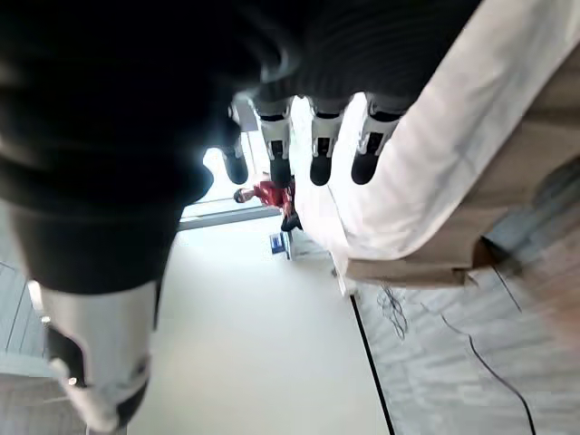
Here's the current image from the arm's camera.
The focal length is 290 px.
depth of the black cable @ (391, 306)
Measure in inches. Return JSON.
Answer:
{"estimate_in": 70.6}
